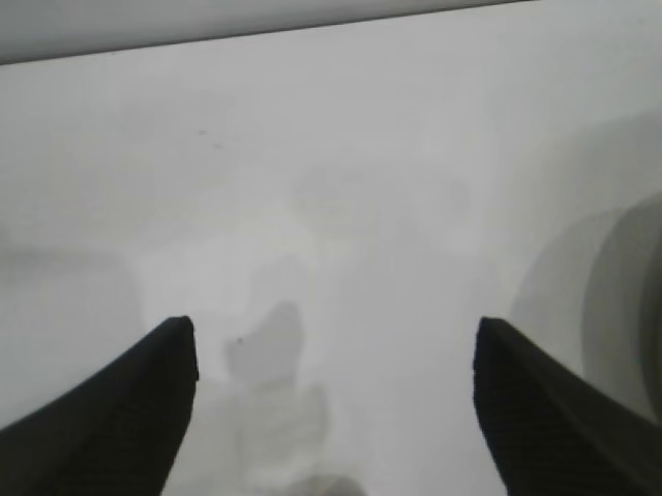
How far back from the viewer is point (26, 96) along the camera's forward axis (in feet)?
0.78

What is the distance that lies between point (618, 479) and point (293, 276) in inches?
7.86

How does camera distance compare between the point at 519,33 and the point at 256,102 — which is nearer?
the point at 256,102

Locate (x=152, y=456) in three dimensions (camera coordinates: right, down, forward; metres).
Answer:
(-0.034, 0.041, 0.098)

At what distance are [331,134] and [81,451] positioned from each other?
0.23 metres

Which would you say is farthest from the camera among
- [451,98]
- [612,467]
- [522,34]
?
[522,34]

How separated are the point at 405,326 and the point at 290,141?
112mm

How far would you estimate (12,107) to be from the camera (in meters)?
0.23

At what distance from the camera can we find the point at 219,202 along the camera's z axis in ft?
0.83

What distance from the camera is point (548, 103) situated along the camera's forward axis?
0.34 metres

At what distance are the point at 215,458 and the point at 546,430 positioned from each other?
176mm

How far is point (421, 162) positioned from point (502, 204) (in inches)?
2.17

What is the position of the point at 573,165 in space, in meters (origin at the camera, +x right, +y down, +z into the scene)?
(0.148, -0.043, 0.338)

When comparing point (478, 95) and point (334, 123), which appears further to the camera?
point (478, 95)

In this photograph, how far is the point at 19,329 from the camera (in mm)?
215

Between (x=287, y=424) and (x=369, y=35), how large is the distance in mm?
214

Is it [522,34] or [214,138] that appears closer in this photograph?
[214,138]

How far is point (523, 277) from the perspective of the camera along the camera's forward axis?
0.30 m

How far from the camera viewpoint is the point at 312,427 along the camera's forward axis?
0.24 m

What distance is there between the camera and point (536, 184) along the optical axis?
1.062ft

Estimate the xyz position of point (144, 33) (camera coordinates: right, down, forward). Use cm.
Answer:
(-9.3, -9.7, 25.9)

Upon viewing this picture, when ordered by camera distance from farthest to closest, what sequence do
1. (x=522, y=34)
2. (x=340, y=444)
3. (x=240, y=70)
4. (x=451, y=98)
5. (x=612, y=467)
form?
1. (x=522, y=34)
2. (x=451, y=98)
3. (x=240, y=70)
4. (x=340, y=444)
5. (x=612, y=467)

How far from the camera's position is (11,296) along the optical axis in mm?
217
